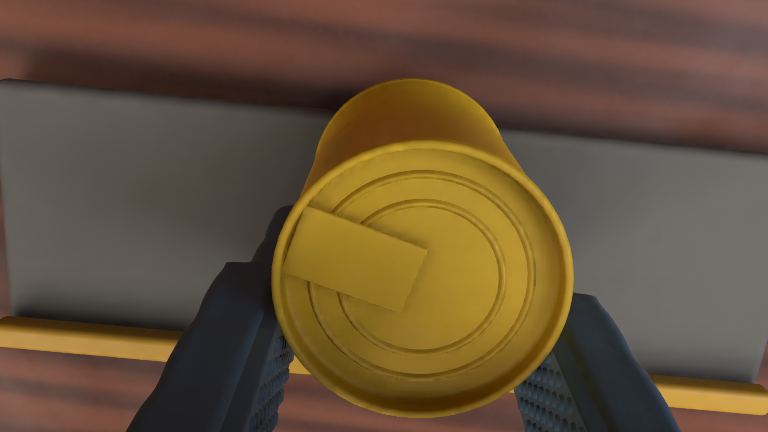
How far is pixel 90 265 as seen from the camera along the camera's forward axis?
22.1 centimetres

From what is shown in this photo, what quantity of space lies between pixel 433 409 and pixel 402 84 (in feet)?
0.295

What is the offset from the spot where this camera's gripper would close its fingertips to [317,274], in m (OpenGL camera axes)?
(-0.018, 0.000, 0.074)

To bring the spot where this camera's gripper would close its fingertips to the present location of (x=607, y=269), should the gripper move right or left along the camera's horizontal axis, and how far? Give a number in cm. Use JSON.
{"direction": "right", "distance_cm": 6.3}

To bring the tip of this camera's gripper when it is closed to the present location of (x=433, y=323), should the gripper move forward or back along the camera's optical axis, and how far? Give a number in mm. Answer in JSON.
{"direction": "back", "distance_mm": 69}

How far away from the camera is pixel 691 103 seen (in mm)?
215

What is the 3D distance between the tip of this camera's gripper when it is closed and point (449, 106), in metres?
0.056

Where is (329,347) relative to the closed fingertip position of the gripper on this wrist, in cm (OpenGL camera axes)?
(-1.6, -1.4, 6.7)

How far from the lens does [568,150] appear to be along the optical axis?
8.19 inches

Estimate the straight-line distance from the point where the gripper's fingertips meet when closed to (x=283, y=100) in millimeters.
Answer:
59

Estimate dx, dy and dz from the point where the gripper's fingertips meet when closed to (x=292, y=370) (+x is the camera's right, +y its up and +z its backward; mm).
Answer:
(-33, -36, -13)

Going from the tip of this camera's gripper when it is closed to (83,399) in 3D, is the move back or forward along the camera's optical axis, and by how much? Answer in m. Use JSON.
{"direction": "forward", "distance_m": 0.042}

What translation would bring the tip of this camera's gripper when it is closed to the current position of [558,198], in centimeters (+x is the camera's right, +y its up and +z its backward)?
(4.6, 1.6, -0.5)

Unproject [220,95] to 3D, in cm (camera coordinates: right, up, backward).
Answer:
(-4.9, 3.6, -21.6)

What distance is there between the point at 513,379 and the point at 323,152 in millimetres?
63

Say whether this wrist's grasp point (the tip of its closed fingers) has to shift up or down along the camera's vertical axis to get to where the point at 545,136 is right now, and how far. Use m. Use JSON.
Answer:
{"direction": "up", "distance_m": 0.034}

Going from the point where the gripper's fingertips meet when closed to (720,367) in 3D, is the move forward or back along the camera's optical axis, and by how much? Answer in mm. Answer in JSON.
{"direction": "forward", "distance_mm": 22}

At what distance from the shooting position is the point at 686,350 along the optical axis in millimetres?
228

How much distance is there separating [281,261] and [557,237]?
0.050 metres

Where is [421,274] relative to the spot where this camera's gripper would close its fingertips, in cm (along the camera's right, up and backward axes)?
(0.2, 0.0, 7.2)
